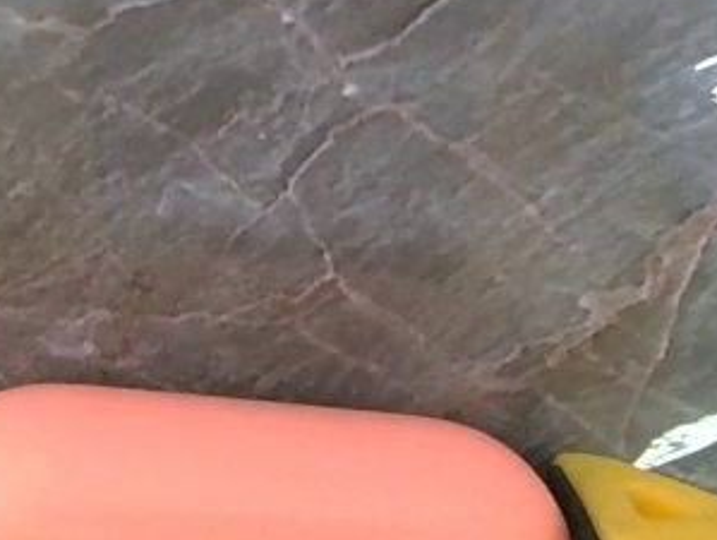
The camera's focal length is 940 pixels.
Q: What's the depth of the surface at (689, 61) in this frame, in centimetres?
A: The surface at (689, 61) sits 7cm from the camera.
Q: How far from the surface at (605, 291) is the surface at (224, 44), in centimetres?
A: The actual distance between the surface at (224, 44) and the surface at (605, 291) is close to 4cm.
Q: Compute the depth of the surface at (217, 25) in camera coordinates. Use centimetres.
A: The distance from the camera to the surface at (217, 25) comes out to 7cm.
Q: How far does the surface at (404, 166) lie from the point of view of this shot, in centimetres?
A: The camera is separated from the surface at (404, 166) by 8cm.
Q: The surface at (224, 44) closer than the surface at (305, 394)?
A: yes
